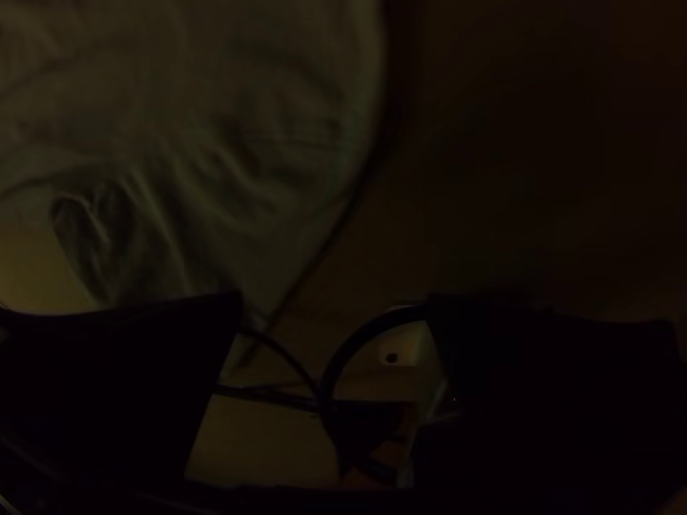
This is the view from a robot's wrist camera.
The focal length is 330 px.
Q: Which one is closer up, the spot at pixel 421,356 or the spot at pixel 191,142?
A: the spot at pixel 191,142
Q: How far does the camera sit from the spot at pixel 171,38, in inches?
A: about 4.4 inches
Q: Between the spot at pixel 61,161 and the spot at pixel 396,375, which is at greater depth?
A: the spot at pixel 396,375
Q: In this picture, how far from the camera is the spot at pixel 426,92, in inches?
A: about 4.8 inches
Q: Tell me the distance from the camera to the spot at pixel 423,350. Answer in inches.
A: about 7.9 inches
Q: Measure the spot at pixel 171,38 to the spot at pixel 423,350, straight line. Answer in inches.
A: about 8.9 inches
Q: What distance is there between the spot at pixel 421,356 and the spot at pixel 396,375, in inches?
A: about 1.2 inches
